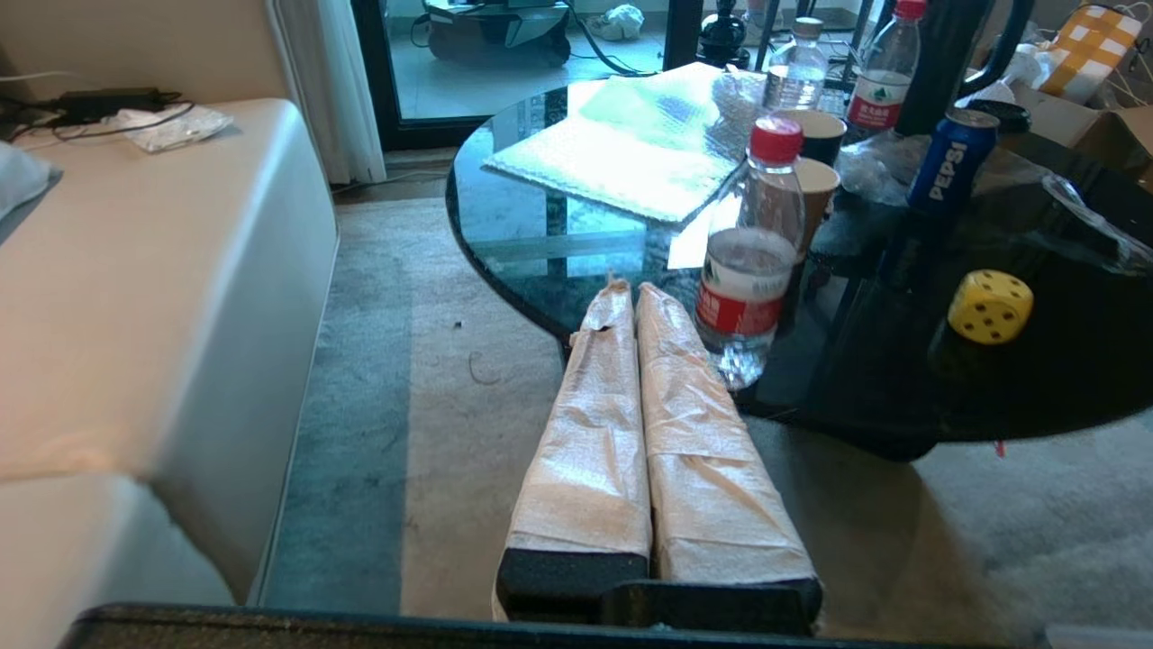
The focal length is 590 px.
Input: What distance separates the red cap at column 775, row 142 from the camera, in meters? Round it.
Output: 0.37 meters
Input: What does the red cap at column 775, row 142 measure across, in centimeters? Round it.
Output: 3 centimeters
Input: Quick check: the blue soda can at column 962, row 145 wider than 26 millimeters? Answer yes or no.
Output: yes
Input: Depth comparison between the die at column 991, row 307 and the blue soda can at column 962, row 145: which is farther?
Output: the blue soda can
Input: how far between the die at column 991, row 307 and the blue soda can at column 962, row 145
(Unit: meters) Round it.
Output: 0.24 meters
